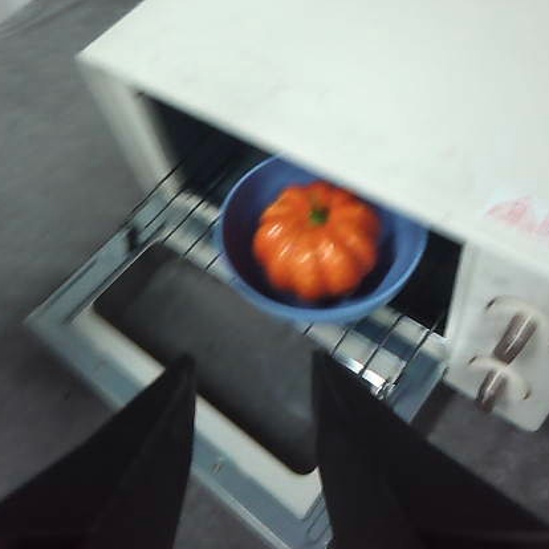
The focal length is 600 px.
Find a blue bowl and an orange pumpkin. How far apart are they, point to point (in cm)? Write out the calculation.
Blue bowl: at (403, 238), depth: about 37.8 cm
Orange pumpkin: at (314, 247), depth: about 37.0 cm
Gap across the image: about 5.7 cm
Depth gap = 37.8 - 37.0 = 0.8 cm
Total distance = sqrt(gap across the image^2 + depth gap^2) = sqrt(5.7^2 + 0.8^2) = 5.8 cm
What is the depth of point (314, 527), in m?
0.370
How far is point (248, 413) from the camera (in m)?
0.458
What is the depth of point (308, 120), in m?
0.341
